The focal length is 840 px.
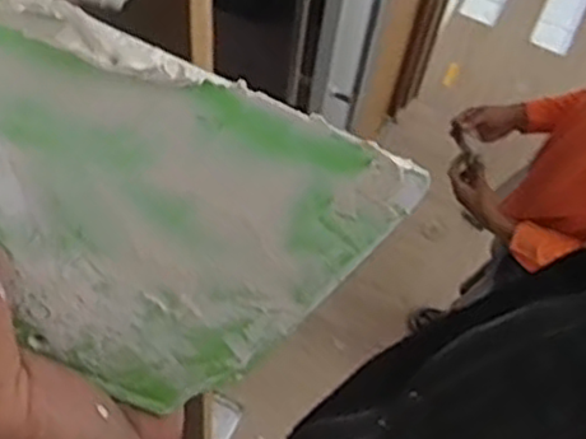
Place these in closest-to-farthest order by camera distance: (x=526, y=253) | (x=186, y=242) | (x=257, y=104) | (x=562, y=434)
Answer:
(x=257, y=104)
(x=186, y=242)
(x=562, y=434)
(x=526, y=253)

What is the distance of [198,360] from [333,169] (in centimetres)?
8.9

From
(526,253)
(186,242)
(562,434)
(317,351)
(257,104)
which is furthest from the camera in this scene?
(317,351)

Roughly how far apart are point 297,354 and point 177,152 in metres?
2.432

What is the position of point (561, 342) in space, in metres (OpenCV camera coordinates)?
(0.111, 0.051, 0.359)

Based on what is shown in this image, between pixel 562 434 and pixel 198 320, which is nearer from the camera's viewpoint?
pixel 198 320

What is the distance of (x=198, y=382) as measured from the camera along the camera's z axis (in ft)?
0.993

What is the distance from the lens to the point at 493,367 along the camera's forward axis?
0.367 m

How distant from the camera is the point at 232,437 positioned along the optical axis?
2518 millimetres

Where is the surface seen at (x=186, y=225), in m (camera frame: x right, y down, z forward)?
(-0.034, 0.002, 0.267)

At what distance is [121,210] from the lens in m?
0.263

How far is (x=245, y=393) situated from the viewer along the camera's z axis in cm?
254.8

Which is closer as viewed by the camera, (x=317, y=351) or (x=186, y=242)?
(x=186, y=242)

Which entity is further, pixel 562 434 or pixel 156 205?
pixel 562 434

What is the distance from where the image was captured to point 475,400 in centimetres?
36.1

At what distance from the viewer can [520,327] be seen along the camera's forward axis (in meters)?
0.372

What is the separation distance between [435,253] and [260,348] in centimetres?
255.7

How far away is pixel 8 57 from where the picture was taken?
234 mm

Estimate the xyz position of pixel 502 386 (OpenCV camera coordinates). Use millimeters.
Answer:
(87, 69, 361)

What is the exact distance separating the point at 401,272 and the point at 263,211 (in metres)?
2.570

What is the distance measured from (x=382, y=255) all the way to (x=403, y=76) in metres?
0.646

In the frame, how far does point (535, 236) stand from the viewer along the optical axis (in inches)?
65.80

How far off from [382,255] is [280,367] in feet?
1.595
